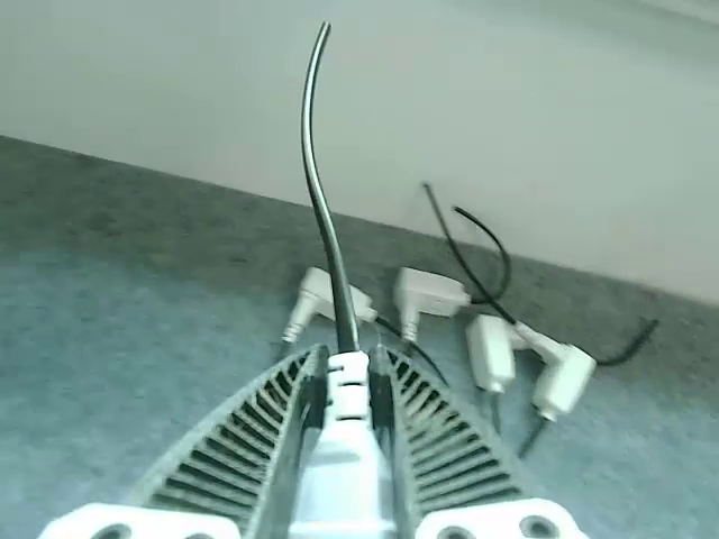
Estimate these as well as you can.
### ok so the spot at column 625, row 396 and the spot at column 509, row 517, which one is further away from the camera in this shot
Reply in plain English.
The spot at column 625, row 396 is more distant.

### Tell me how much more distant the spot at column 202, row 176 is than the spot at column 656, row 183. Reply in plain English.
0.068 m behind.

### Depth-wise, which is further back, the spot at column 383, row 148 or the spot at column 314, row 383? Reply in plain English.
The spot at column 383, row 148 is more distant.

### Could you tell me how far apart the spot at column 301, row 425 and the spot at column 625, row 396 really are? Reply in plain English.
About 0.370 m, straight-line.

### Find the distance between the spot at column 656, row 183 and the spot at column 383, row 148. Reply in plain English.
My estimate is 0.199 m.

